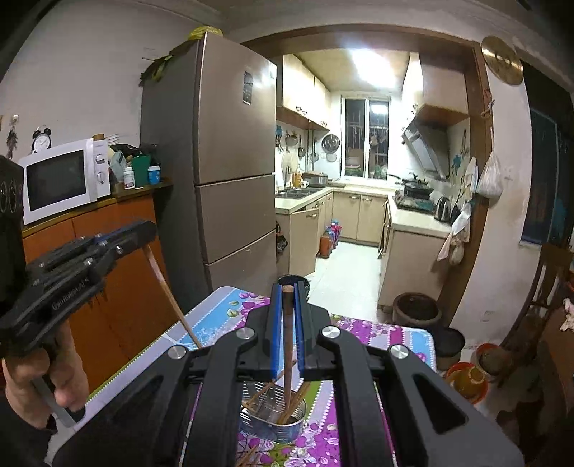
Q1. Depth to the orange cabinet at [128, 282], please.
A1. 0.79 m

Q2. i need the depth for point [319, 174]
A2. 2.89 m

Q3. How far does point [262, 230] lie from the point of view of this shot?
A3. 1.26 m

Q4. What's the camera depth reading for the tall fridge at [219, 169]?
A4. 0.88 m

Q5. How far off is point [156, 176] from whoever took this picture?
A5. 0.81 m

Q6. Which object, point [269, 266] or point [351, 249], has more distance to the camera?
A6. point [351, 249]

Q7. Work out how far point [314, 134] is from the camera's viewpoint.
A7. 3.22 m

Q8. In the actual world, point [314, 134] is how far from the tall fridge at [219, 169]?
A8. 2.79 m

